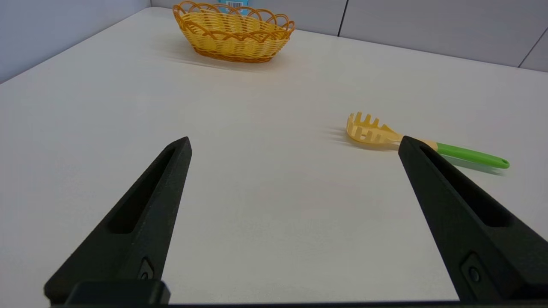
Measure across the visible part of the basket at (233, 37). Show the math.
Actual span ≈ 15.8 cm
Edge pixels: (179, 26), (288, 39)
Apparent span = √((288 - 179)² + (39 - 26)²) = 110 px
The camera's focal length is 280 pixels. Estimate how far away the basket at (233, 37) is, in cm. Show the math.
Distance = focal length × actual span / apparent span = 280 × 15.8 / 110 = 40.2 cm
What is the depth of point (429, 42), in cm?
58.6
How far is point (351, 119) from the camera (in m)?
0.303
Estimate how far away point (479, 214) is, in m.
0.082
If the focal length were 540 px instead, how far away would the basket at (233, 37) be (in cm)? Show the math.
Distance = focal length × actual span / apparent span = 540 × 15.8 / 110 = 77.6 cm
